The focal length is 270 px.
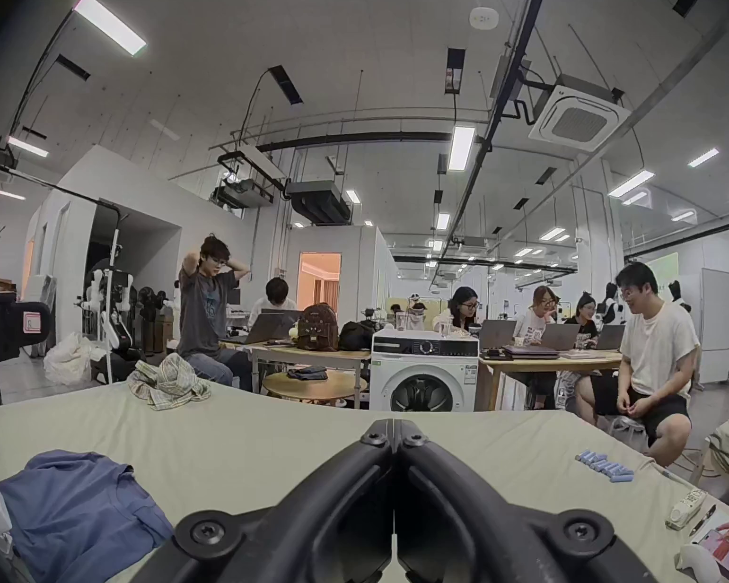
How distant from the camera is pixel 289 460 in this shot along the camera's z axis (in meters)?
0.59

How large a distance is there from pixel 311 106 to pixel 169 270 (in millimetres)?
4373

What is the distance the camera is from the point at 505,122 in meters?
4.51

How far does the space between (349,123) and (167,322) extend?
5.36 meters

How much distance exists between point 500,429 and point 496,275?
7.84 meters

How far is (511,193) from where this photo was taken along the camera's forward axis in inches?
290.21

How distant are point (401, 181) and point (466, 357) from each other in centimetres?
731.3

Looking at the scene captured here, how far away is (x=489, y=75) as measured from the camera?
3.47m

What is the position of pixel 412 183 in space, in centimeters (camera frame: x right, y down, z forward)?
(138.4, -328.2, 762.6)

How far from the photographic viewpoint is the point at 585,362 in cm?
111.6

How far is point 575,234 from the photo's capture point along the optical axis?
532.5 cm

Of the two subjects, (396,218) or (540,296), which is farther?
(396,218)

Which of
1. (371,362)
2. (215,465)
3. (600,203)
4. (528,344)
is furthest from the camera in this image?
(600,203)

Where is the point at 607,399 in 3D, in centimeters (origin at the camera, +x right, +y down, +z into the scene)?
(132.1, 58.8, 98.1)

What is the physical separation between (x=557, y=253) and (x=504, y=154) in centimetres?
346.4

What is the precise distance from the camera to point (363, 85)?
4.25 m

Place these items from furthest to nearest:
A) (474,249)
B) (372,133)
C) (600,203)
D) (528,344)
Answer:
(474,249)
(600,203)
(372,133)
(528,344)

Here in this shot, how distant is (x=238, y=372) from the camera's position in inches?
69.58

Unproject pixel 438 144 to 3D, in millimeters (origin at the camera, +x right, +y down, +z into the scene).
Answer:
(1743, -3653, 5844)

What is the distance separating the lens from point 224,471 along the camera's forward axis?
19.06 inches

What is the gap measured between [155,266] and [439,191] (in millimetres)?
7646

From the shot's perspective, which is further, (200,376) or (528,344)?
(528,344)

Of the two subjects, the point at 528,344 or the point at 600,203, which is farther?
the point at 600,203
